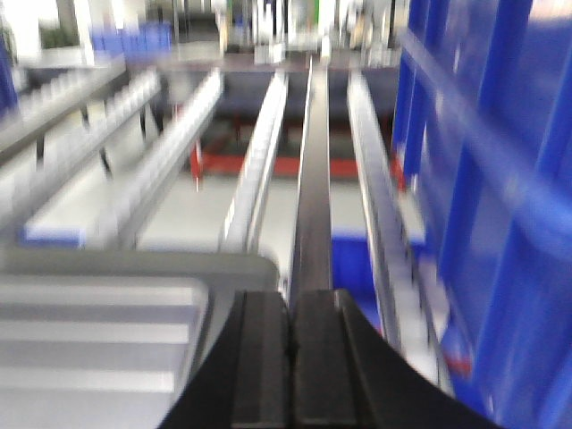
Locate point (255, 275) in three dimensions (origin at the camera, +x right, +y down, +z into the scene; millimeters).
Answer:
(-25, 65, 370)

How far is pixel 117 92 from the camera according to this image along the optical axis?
0.991 meters

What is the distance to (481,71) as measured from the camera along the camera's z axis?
0.369 meters

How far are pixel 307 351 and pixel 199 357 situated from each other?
240mm

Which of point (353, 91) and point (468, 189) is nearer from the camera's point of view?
point (468, 189)

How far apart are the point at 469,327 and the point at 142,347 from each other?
10.27 inches

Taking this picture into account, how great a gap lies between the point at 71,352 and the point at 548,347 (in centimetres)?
31.6

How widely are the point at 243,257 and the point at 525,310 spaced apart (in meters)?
0.215

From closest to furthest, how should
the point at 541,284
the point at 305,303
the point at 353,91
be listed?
the point at 305,303, the point at 541,284, the point at 353,91

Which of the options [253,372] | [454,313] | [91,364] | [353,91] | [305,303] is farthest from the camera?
[353,91]

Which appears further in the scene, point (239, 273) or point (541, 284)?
point (239, 273)

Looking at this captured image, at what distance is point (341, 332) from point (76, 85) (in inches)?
37.08

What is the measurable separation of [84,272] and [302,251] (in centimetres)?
19.7

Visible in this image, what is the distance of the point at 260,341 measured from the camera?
3.49 inches

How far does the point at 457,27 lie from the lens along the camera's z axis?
439mm

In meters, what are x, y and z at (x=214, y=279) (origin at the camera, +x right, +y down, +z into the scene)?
(-0.059, 0.068, 0.368)

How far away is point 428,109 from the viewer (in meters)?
0.547

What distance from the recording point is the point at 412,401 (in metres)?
0.068

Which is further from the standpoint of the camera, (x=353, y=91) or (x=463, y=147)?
(x=353, y=91)

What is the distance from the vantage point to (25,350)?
12.86 inches

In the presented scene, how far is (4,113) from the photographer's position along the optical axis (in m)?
0.752

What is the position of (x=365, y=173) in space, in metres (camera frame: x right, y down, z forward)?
(0.107, -0.033, 0.585)

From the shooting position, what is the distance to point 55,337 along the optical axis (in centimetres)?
33.4
